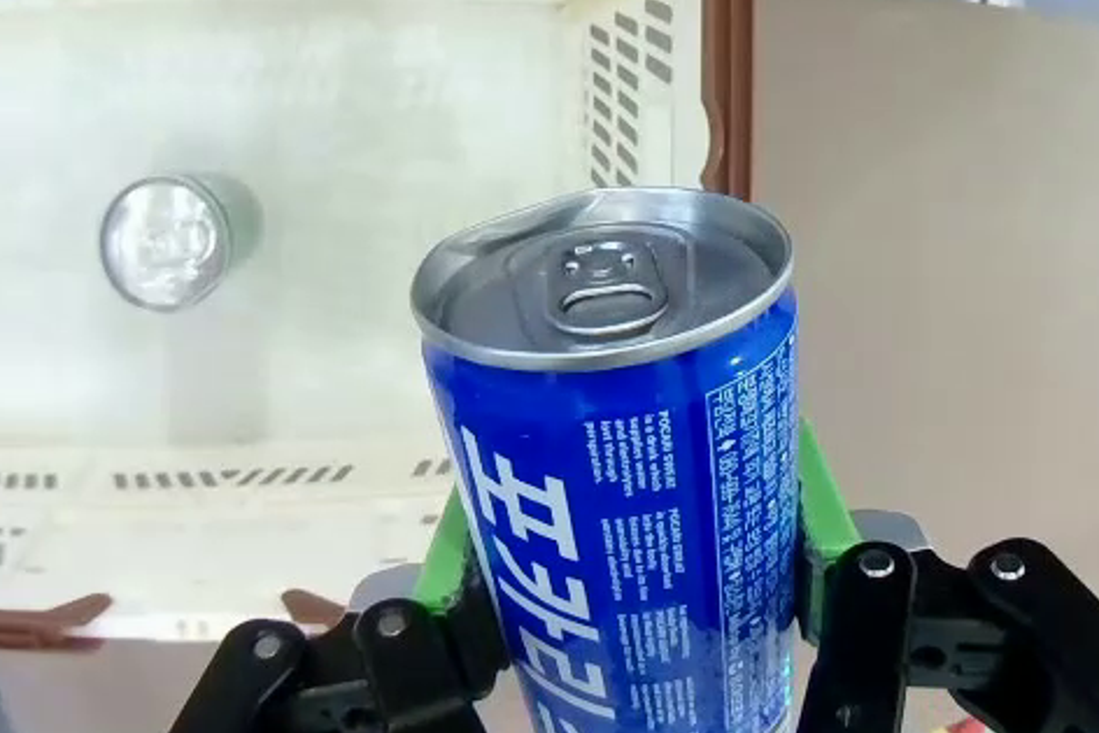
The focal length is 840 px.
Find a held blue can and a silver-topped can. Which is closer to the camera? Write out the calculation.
Held blue can: pixel (629, 475), depth ≈ 9.6 cm
Silver-topped can: pixel (166, 243), depth ≈ 28.9 cm
Comparison: 9.6 < 28.9
Closer: held blue can
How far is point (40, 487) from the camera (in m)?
0.336
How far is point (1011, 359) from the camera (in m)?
0.576
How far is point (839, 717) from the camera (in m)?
0.079
